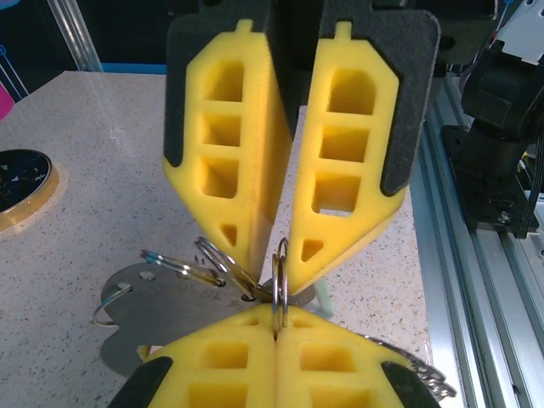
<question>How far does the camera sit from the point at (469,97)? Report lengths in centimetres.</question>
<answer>Roughly 34.8cm from the viewpoint.</answer>
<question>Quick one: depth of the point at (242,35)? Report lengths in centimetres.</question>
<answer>8.0cm, roughly.</answer>
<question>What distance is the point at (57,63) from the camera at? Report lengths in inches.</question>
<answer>The camera is 27.8in from the point at (57,63).</answer>
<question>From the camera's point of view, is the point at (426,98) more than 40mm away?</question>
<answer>yep</answer>
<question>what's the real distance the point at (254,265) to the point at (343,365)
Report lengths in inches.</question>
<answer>I get 1.3in.</answer>
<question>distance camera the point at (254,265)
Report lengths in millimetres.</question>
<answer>Depth: 89mm.</answer>
